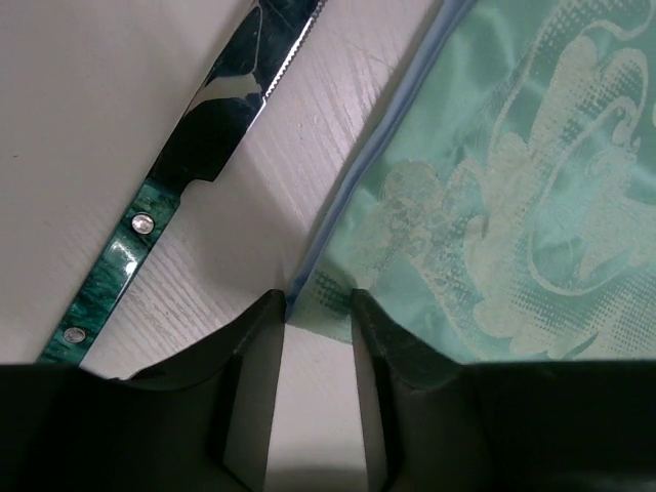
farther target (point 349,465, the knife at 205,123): point 349,465
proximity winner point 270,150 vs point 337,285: point 270,150
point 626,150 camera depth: 0.157 m
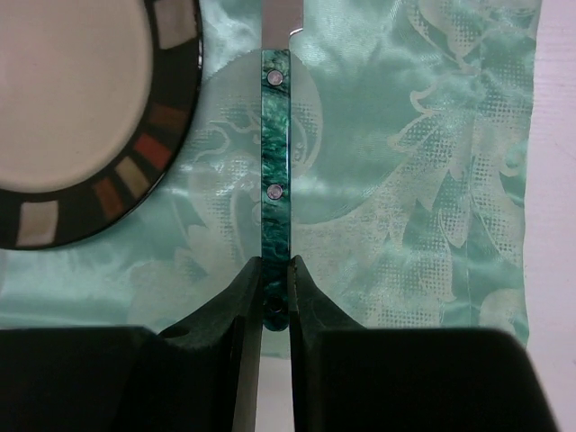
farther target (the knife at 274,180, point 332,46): point 332,46
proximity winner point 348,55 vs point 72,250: point 348,55
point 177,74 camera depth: 0.187 m
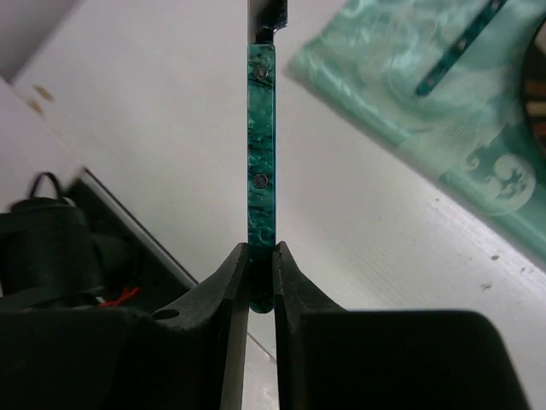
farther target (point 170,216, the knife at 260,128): point 170,216
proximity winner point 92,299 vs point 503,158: point 92,299
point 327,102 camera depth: 0.337 m
